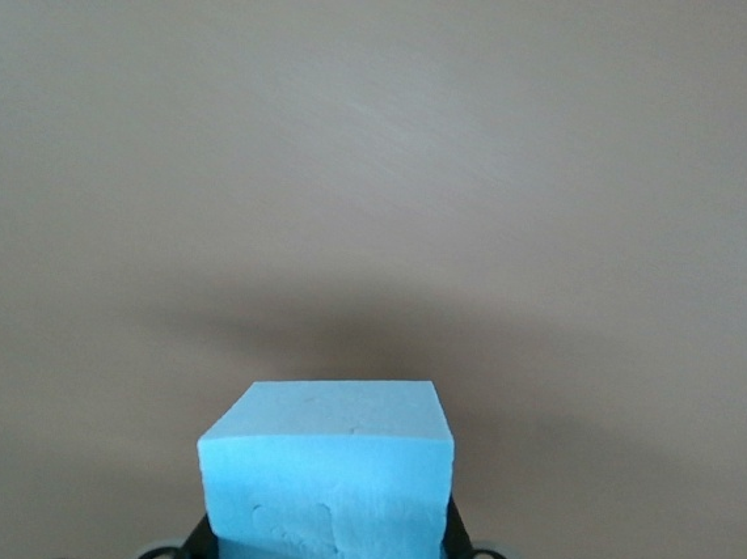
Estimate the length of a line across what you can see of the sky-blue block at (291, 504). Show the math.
Real span ≈ 5.8 cm
Endpoints: (206, 504), (446, 504)
Span in the image = 446 − 206 = 240 px
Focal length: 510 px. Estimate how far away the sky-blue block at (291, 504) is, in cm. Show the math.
Depth = focal length × real span / span in the image = 510 × 5.8 / 240 = 12.3 cm
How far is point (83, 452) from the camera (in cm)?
25.3
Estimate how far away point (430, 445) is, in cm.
12.0
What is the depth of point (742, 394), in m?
0.24
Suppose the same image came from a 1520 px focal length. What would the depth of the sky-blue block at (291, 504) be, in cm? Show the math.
Depth = focal length × real span / span in the image = 1520 × 5.8 / 240 = 36.7 cm
